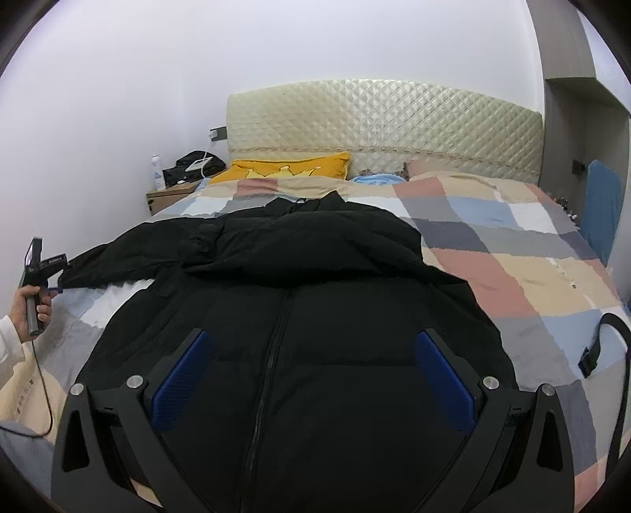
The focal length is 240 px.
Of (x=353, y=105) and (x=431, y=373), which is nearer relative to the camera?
(x=431, y=373)

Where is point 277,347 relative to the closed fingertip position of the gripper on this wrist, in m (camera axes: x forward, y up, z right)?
(0.124, -0.060, -0.041)

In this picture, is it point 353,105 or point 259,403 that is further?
point 353,105

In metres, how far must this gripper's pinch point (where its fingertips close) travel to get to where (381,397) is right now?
0.12

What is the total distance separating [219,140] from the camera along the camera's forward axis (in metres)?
1.34

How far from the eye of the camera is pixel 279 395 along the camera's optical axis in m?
0.20

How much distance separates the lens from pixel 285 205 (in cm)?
65.1

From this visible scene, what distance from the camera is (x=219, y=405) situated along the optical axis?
18.9cm

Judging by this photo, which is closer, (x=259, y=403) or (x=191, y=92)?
(x=259, y=403)

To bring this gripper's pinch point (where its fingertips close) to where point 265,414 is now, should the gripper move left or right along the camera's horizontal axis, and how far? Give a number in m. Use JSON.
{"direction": "left", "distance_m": 0.045}

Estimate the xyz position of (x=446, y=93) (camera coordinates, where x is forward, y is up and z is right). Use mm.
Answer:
(797, 763, 612)

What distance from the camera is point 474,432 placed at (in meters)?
0.04

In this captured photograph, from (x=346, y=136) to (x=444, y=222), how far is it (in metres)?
0.68

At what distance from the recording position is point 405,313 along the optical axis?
29.8 cm

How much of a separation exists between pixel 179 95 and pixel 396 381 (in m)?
1.89

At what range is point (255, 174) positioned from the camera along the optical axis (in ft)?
3.17

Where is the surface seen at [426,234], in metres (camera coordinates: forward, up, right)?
(0.574, 0.064, 0.290)

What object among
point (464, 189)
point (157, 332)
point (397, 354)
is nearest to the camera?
point (397, 354)

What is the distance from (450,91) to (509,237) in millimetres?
749

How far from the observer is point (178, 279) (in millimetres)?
403

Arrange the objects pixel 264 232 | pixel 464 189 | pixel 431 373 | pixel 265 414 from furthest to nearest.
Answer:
pixel 464 189 → pixel 264 232 → pixel 265 414 → pixel 431 373

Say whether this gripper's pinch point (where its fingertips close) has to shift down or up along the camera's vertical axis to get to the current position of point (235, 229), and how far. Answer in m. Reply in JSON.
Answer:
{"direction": "up", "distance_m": 0.093}

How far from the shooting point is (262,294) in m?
0.35

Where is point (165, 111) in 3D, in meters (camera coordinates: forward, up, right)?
(1.154, 0.969, -0.970)

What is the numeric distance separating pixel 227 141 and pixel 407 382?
156.8 centimetres

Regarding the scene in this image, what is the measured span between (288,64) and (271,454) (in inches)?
57.45

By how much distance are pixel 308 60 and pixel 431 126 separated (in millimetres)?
708
